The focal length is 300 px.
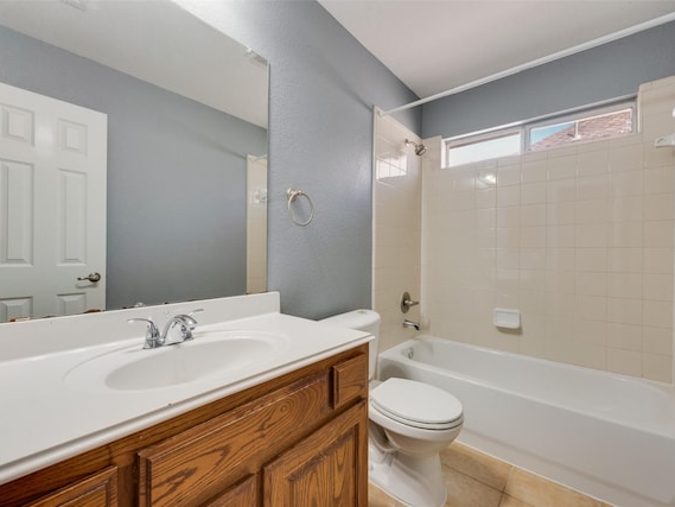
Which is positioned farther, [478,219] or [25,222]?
[478,219]

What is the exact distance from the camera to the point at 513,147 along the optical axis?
2301 mm

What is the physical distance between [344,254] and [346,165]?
520mm

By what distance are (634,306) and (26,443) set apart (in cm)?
257

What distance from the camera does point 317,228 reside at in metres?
1.57

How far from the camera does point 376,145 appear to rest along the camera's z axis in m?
2.00

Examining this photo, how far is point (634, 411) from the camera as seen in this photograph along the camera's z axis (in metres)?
1.73

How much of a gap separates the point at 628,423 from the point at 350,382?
1.31 metres

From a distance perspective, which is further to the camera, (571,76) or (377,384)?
(571,76)

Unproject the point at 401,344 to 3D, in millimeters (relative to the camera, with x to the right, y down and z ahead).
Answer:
(461, 663, 2219)

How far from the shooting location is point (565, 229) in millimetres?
2008

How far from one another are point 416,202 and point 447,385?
1.38 metres

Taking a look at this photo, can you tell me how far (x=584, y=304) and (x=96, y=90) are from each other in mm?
2643

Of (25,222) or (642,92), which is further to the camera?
(642,92)

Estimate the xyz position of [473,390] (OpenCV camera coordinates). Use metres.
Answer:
(0.75, 0.75, 1.69)

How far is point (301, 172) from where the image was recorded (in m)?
1.49

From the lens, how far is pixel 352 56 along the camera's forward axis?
1.81 metres

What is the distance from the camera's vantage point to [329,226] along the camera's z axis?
1648mm

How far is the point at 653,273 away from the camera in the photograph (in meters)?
1.77

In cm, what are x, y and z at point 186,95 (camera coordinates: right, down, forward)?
(-56, -59, 111)

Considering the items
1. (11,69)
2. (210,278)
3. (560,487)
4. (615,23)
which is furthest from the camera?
(615,23)

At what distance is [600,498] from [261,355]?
65.6 inches

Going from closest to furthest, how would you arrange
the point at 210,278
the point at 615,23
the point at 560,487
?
the point at 210,278 < the point at 560,487 < the point at 615,23
